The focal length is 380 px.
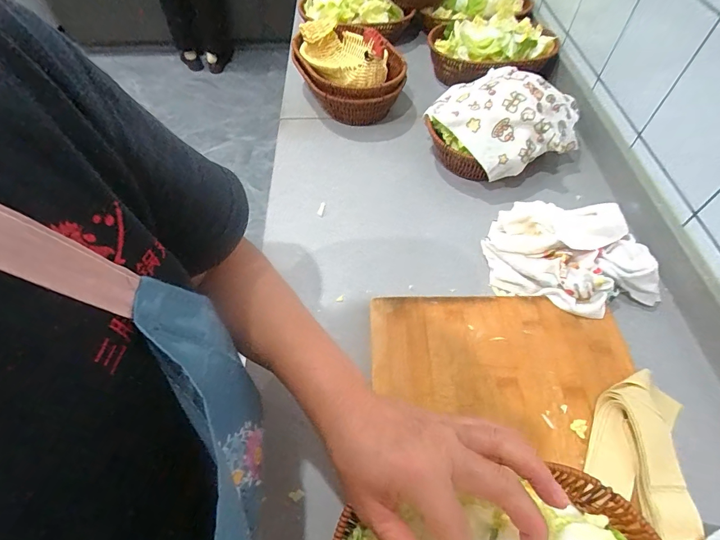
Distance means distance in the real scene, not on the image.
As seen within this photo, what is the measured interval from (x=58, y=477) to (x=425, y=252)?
1.404 feet

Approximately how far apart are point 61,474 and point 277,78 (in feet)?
7.36

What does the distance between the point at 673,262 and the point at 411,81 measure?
53.2 cm

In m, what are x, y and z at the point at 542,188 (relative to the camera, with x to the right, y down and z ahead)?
(0.273, -0.122, 0.571)

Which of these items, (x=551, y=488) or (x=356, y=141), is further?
(x=356, y=141)

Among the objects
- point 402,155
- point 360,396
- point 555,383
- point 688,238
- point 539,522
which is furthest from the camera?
point 402,155

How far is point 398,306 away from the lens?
447 mm

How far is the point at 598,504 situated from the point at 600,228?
0.31 meters

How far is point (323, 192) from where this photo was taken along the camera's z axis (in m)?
0.58

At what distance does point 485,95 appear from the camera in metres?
0.53

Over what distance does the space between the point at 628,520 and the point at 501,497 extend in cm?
15.7

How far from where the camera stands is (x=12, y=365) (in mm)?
144

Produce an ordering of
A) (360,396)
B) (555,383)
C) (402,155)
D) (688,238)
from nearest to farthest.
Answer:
(360,396) → (555,383) → (688,238) → (402,155)

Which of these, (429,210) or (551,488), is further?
(429,210)

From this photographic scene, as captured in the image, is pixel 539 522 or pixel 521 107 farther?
pixel 521 107

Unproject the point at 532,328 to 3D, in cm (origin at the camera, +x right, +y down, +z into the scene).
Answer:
(19.3, 6.6, 42.8)

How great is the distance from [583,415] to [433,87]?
60.2 cm

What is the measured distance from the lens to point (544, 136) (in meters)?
0.52

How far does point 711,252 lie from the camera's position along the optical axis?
0.43 meters

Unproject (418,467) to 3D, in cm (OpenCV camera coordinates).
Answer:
(3.3, 11.3, 21.8)

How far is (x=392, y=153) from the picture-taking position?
630 mm

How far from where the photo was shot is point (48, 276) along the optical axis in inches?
6.17

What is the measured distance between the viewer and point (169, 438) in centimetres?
19.6
